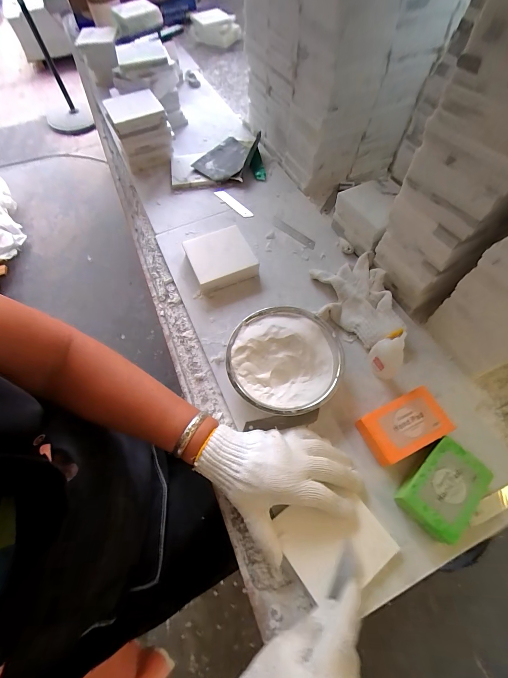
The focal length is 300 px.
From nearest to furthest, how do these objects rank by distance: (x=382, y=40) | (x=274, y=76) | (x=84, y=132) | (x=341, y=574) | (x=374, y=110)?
(x=341, y=574) < (x=382, y=40) < (x=374, y=110) < (x=274, y=76) < (x=84, y=132)

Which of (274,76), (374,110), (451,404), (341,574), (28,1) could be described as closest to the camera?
(341,574)

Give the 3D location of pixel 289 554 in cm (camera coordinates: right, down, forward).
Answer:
(3.7, 22.6, 31.2)

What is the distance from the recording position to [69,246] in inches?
69.84

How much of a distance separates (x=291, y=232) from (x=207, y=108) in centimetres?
45.1

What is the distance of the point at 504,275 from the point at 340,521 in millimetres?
313

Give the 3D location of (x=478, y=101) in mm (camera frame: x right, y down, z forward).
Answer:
(197, -209, 260)

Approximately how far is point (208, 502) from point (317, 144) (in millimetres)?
617

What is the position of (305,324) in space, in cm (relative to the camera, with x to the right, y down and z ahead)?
(7.2, -2.0, 41.3)

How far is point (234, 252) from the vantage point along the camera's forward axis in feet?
1.603

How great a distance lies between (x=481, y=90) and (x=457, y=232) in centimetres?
12.8

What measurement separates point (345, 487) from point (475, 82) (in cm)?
40.3

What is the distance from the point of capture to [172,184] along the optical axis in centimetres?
61.6

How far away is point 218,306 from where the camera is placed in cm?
47.7

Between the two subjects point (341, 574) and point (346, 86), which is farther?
point (346, 86)

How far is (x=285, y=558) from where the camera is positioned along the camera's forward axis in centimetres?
31.6

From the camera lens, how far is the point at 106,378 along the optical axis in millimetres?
310

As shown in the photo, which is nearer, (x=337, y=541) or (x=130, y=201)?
(x=337, y=541)

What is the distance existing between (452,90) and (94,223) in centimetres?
187.5

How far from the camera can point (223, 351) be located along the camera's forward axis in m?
0.435

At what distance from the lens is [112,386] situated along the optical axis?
310mm

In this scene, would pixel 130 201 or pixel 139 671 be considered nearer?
pixel 139 671

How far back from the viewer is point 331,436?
1.227ft
